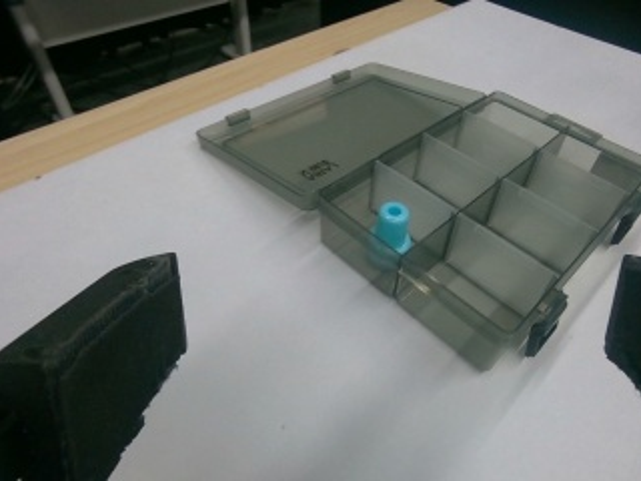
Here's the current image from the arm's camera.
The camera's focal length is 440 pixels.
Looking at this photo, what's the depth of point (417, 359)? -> 22.6 centimeters.
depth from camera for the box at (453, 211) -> The box at (453, 211) sits about 24.1 centimeters away.
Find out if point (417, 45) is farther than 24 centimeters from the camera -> Yep.
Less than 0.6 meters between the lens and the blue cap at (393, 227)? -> Yep.
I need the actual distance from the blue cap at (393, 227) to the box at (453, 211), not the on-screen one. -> They're about 3.5 centimeters apart.
